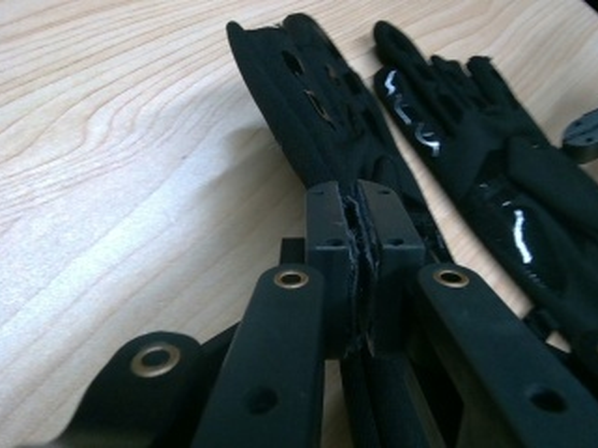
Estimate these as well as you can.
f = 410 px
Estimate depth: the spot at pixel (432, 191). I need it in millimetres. 199 millimetres
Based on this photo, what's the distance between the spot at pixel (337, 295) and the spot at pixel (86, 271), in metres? 0.09 metres
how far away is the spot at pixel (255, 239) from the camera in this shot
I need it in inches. 6 inches
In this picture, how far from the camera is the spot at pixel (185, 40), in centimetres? 19 centimetres
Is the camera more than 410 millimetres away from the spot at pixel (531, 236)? no
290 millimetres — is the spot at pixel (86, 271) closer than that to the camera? yes
